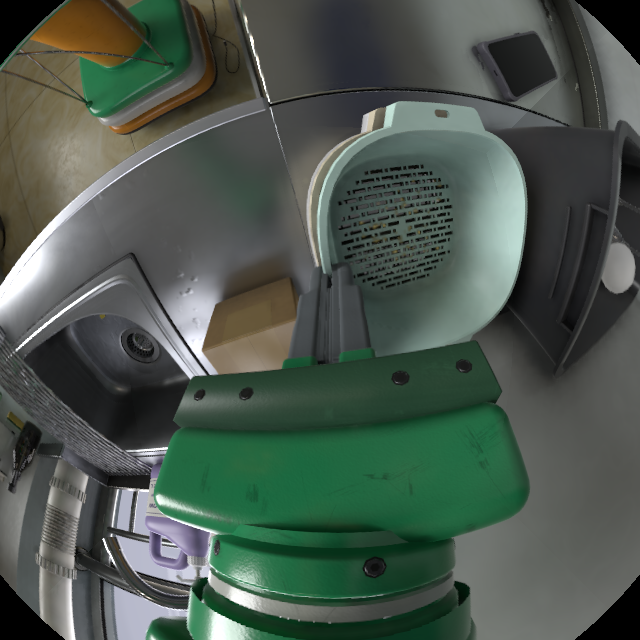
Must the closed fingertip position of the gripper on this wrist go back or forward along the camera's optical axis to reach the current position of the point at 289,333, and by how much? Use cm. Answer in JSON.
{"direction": "forward", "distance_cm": 4.2}

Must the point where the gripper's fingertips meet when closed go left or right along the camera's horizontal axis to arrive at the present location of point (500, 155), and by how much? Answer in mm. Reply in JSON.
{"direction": "right", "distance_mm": 118}

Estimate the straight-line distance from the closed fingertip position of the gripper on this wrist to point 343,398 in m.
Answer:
0.102

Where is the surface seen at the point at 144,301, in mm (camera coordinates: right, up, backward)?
(-194, 20, -224)

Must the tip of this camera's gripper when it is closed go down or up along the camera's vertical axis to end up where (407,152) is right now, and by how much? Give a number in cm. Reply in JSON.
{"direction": "up", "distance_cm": 10.5}

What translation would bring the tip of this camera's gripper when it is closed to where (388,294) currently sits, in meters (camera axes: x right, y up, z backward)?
(0.058, 0.003, -0.084)

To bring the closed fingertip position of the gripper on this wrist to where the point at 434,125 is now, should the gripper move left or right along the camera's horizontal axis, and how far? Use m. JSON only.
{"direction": "right", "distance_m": 0.053}

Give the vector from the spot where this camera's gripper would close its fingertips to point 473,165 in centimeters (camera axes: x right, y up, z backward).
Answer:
(11.4, 10.2, 0.8)

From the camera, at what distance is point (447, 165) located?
16.5 cm

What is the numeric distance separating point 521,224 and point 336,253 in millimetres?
161

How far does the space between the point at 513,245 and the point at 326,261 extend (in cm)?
16.6

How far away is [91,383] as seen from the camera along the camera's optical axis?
45.8 centimetres

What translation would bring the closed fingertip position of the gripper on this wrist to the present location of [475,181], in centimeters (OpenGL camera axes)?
(12.3, 9.6, -0.6)

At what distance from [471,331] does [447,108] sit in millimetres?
178

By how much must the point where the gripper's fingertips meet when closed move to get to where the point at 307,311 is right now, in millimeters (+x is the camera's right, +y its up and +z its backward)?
(-15, -19, 42)

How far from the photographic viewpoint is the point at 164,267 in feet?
0.701

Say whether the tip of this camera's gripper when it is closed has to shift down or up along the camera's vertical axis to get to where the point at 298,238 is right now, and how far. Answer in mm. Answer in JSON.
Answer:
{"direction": "up", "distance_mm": 56}

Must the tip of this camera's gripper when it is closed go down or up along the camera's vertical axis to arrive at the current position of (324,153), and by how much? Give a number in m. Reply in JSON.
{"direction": "up", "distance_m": 0.125}

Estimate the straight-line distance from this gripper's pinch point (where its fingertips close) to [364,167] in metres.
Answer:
0.101

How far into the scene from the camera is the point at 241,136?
0.162 m
